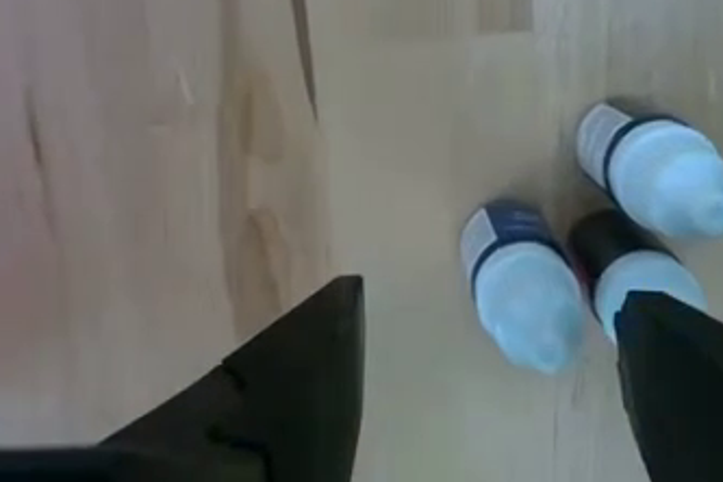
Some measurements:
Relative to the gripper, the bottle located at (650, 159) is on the right.
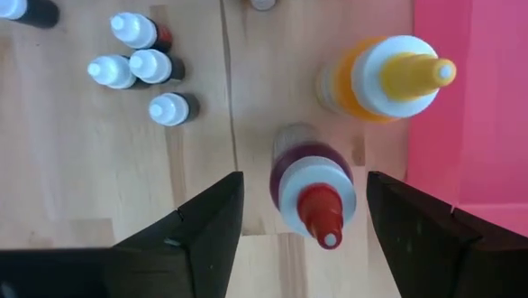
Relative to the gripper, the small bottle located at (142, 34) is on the left.
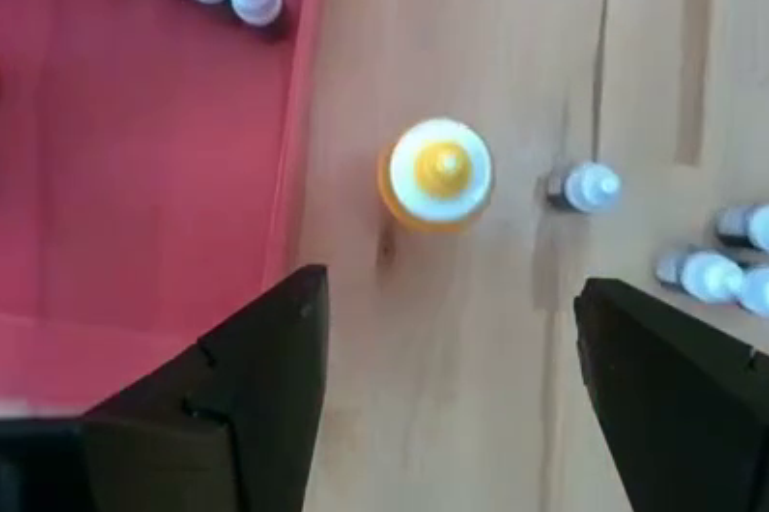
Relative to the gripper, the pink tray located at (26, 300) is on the left.
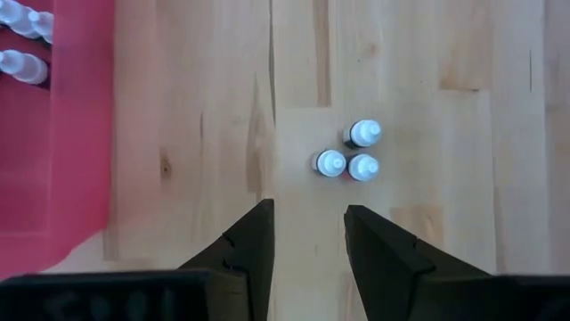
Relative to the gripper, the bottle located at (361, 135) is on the right.
